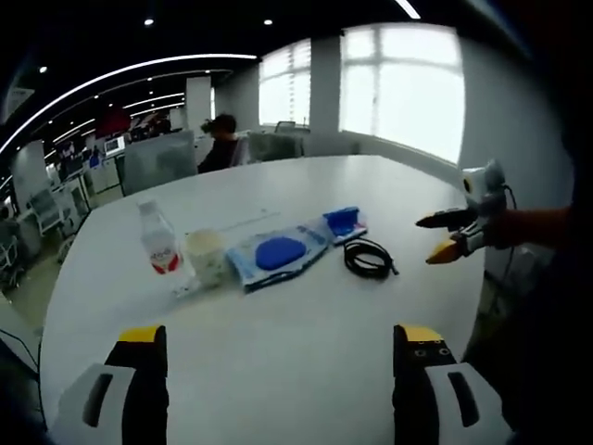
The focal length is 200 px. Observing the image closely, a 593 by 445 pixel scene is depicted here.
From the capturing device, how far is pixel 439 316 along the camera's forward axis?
0.26 metres

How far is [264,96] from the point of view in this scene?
3.94 metres

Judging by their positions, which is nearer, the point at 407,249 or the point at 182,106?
the point at 407,249

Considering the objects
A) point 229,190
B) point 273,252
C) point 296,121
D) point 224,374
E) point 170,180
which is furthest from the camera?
point 296,121

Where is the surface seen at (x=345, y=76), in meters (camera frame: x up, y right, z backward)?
(2.452, 0.864, -2.243)

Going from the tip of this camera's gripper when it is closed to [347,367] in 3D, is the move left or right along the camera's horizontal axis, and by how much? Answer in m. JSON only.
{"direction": "right", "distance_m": 0.082}

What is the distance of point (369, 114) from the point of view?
2229 mm

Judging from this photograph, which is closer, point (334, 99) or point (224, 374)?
point (224, 374)

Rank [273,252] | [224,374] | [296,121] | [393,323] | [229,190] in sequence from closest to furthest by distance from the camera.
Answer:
[224,374] → [393,323] → [273,252] → [229,190] → [296,121]

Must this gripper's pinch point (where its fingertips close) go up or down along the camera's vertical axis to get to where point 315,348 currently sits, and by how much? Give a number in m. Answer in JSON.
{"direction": "down", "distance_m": 0.111}

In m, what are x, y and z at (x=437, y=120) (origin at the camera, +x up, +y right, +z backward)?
(1.266, 1.655, -1.451)

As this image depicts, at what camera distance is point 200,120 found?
14.618ft

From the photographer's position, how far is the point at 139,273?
0.35m

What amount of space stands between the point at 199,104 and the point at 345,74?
13.579 ft

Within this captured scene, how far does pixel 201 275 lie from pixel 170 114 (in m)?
6.56

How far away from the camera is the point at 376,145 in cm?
226.0

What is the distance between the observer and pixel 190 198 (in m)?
0.68

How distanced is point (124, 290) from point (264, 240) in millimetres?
345

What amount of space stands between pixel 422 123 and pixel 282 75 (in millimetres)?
3154

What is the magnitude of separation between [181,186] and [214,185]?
185mm

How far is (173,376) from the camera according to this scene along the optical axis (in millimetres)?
187

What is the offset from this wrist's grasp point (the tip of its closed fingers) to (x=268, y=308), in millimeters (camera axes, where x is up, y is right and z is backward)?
(-69, -32, -181)

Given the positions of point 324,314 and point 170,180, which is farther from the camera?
point 170,180

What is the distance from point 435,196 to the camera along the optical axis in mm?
783

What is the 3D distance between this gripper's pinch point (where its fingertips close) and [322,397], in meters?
0.17

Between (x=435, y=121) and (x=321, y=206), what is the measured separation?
212.6cm

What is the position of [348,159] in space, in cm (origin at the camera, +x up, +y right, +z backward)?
(51.6, 41.0, -125.6)
